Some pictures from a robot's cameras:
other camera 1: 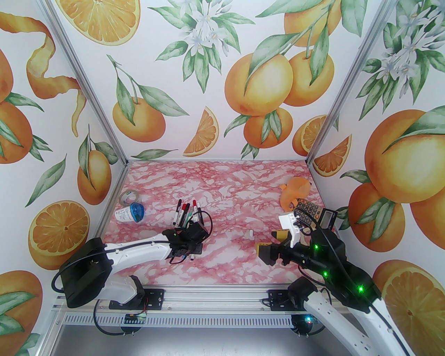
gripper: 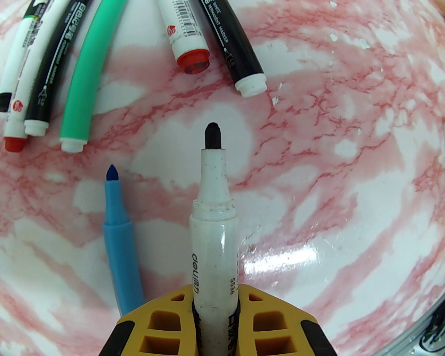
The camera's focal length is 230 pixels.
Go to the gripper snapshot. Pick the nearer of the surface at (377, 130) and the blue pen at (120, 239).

The blue pen at (120, 239) is nearer.

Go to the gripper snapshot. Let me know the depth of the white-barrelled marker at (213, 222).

The camera is 62 millimeters from the white-barrelled marker at (213, 222).

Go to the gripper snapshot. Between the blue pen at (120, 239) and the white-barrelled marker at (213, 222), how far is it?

56 millimeters or so.

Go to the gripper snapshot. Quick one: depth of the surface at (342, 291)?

Around 125 millimeters.

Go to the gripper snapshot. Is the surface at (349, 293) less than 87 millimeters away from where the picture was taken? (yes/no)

No.

